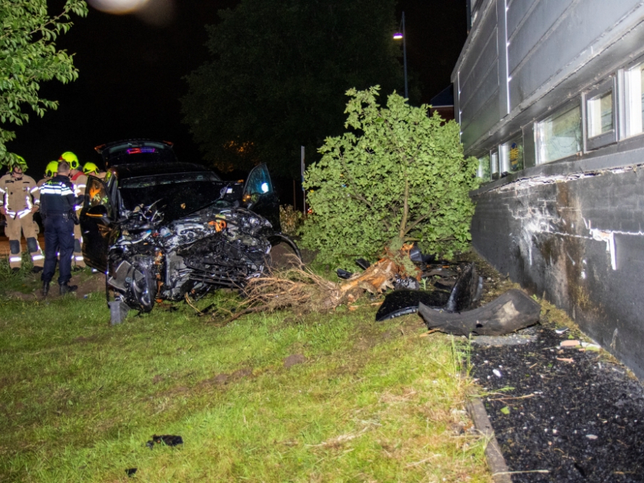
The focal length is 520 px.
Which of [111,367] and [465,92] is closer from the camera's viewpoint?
[111,367]

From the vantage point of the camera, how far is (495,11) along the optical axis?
6.52 m

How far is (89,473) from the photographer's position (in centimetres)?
300

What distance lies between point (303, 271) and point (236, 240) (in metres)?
1.01

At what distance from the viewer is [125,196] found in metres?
7.13

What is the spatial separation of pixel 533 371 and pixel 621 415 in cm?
73

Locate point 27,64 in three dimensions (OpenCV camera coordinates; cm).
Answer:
(-355, -214, 623)

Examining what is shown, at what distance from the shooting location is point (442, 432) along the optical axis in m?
2.92

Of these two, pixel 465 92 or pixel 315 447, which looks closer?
pixel 315 447

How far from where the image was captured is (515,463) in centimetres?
261

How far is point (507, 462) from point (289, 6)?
21.2 meters

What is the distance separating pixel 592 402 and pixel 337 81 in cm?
1924

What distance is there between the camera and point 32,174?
34.0 metres

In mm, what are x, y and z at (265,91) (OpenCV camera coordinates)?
(-2297, -6082, 21200)

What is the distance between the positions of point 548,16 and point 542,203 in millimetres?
1593

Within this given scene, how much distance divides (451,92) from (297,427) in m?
29.3

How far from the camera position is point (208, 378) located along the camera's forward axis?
14.4 feet

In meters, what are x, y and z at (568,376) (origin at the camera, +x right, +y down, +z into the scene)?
(1.61, 0.88, 3.46)

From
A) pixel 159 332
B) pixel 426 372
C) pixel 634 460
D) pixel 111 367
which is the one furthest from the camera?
pixel 159 332

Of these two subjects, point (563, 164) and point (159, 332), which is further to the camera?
point (159, 332)

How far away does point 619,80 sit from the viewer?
3.40 metres

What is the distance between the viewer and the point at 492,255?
710 cm

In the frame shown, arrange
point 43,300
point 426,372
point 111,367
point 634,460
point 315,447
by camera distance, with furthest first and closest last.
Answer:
point 43,300 > point 111,367 > point 426,372 > point 315,447 > point 634,460
